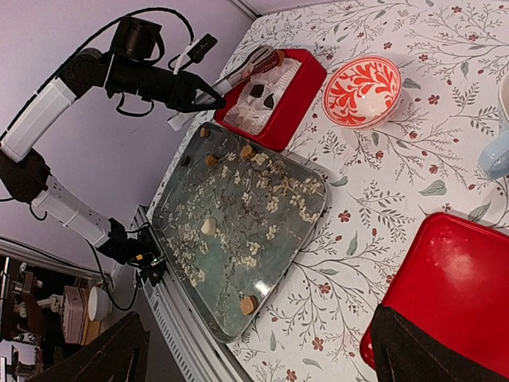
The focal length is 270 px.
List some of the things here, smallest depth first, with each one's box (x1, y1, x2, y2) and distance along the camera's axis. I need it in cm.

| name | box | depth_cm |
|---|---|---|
| red plastic tray | [360, 213, 509, 378] | 21.8 |
| red and white bowl | [323, 57, 402, 130] | 35.4 |
| small brown wooden piece | [240, 295, 258, 315] | 38.0 |
| red box | [215, 49, 327, 151] | 42.9 |
| gray tray | [151, 124, 325, 342] | 48.1 |
| small brown wooden piece | [240, 145, 256, 159] | 49.5 |
| small brown wooden piece | [205, 154, 218, 168] | 57.5 |
| white bowl | [88, 286, 112, 322] | 72.6 |

